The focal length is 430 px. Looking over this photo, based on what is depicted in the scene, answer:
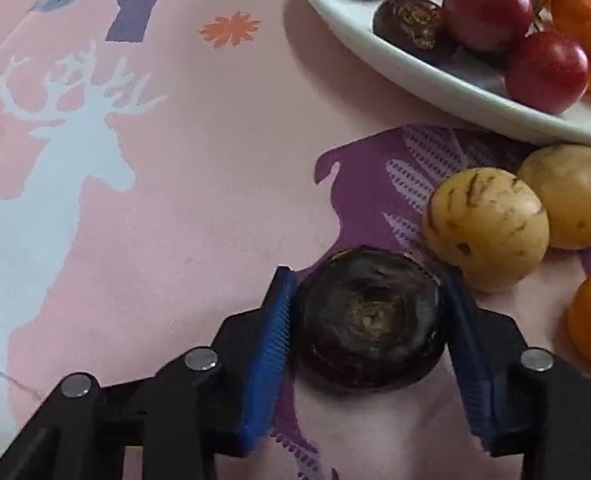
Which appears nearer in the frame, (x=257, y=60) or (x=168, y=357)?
(x=168, y=357)

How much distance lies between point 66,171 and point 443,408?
0.16 m

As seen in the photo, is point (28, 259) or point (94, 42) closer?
point (28, 259)

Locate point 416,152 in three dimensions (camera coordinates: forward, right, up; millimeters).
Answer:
(164, 48, 35)

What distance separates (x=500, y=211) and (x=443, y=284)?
2.6 cm

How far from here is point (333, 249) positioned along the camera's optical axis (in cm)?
14.5

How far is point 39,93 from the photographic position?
0.590ft

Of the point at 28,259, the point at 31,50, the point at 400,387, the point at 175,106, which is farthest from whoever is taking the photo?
the point at 31,50

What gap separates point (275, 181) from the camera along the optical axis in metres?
0.16

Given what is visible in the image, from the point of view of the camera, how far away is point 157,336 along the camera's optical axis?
126 mm

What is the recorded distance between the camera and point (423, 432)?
11.2 cm

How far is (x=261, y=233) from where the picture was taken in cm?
14.7

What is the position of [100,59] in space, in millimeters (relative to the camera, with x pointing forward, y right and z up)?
(196, -107, 89)

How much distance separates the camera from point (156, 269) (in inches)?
5.44

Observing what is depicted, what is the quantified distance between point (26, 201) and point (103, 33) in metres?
0.12

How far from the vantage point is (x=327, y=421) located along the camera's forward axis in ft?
0.38

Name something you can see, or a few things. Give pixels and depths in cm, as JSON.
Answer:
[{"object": "dark fruit", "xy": [370, 326], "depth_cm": 10.8}]

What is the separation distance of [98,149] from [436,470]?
0.553ft
